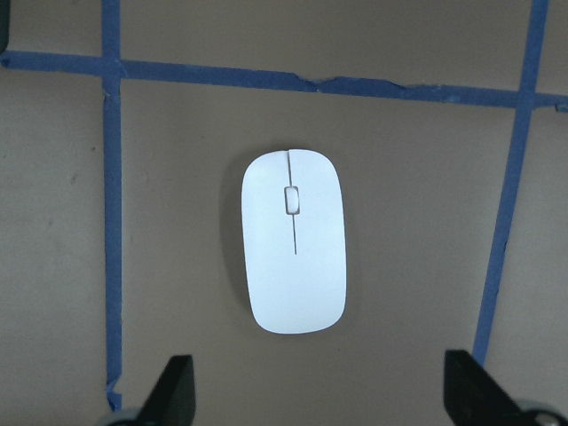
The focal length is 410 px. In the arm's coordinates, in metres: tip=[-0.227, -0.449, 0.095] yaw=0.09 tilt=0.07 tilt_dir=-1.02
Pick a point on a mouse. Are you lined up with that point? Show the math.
Mouse: pixel (290, 194)
Spot straight below the gripper: (303, 292)
Offset right in the image ≈ -0.007 m
Offset up in the image ≈ 0.058 m
Image right, in the arm's axes = (cos(yaw), sin(yaw)) = (cos(0.09), sin(0.09)) = (0.996, 0.090)
Image up, in the arm's axes = (-sin(yaw), cos(yaw)) = (-0.090, 0.996)
Move = offset right * image right + offset up * image up = -0.007 * (0.996, 0.090) + 0.058 * (-0.090, 0.996) = (-0.012, 0.057) m
Target = tip + move = (-0.227, -0.449) + (-0.012, 0.057) = (-0.239, -0.392) m
Distance to move = sqrt((-0.012)^2 + 0.057^2) = 0.058 m
Lined up (within 0.02 m)? 0.058 >= 0.02, so no
